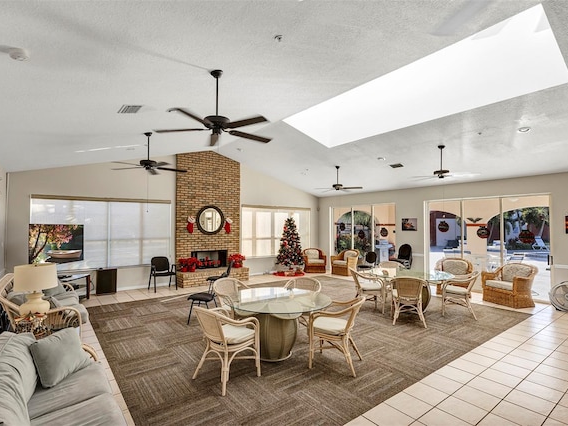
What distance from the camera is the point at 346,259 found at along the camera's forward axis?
10.3 metres

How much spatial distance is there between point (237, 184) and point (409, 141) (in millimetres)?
5369

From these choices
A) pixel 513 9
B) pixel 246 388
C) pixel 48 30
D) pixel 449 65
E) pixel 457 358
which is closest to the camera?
pixel 48 30

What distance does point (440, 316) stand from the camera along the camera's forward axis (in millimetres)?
5777

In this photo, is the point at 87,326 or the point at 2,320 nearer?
the point at 2,320

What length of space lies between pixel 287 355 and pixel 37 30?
3.84m

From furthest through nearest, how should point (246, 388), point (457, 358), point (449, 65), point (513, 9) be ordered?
point (449, 65), point (457, 358), point (246, 388), point (513, 9)

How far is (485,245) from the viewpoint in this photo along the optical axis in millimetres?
7889

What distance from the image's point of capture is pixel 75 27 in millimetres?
2132

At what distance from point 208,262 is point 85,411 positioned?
716 cm

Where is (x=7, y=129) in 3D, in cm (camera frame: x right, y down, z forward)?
(-341, -103, 388)

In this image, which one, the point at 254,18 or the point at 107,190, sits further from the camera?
the point at 107,190

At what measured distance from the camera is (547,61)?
13.0 feet

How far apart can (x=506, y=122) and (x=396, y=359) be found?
389cm

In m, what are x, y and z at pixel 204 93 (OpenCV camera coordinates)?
(-0.92, -1.38, 3.66)

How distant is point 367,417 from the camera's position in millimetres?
2721

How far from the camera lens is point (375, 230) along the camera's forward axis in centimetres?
1052

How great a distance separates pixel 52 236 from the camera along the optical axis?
6884 mm

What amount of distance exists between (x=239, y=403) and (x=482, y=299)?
6.25 meters

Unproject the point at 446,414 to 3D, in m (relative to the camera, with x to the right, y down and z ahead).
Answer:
(1.41, 1.74, 2.78)

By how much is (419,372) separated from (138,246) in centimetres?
705

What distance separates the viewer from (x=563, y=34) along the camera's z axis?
3045 mm

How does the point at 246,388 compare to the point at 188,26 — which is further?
the point at 246,388
